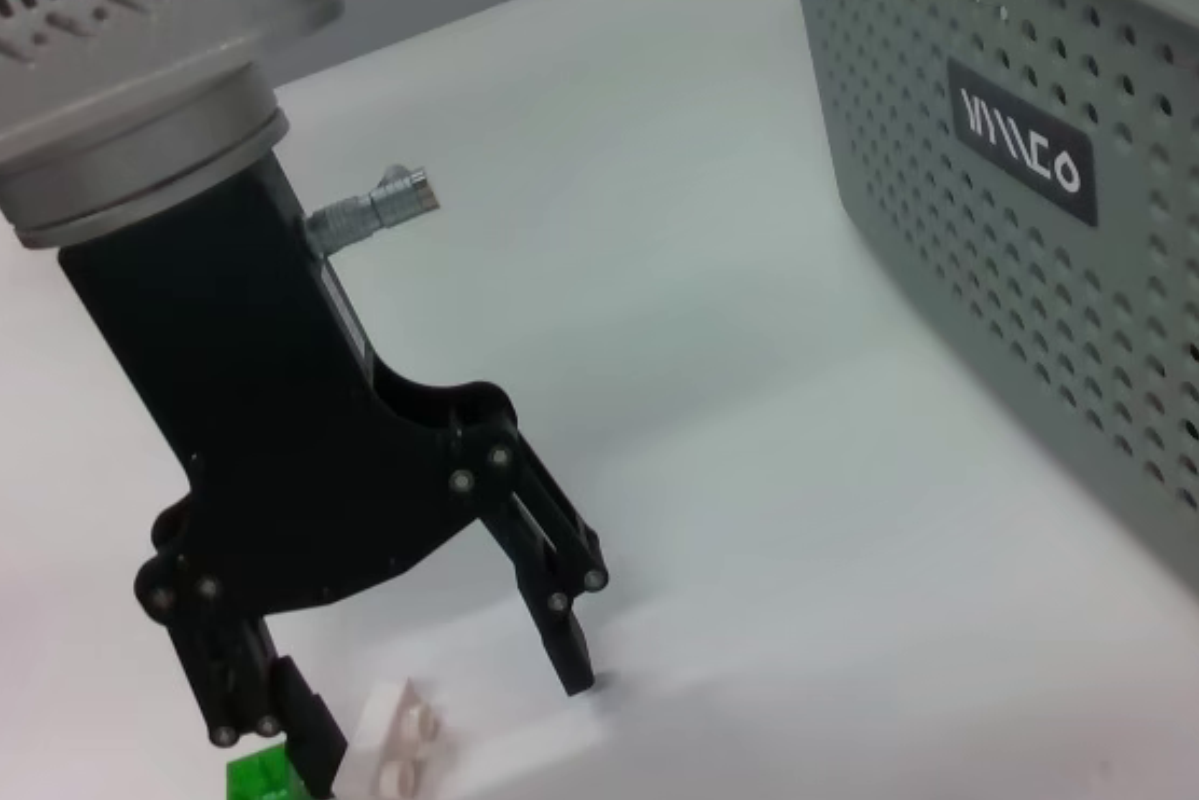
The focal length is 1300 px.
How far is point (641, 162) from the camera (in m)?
0.537
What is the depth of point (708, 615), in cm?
34.5
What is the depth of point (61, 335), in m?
0.544
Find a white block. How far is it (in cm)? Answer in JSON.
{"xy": [408, 740], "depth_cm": 32.7}
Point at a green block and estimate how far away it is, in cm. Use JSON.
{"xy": [266, 794], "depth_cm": 32.0}
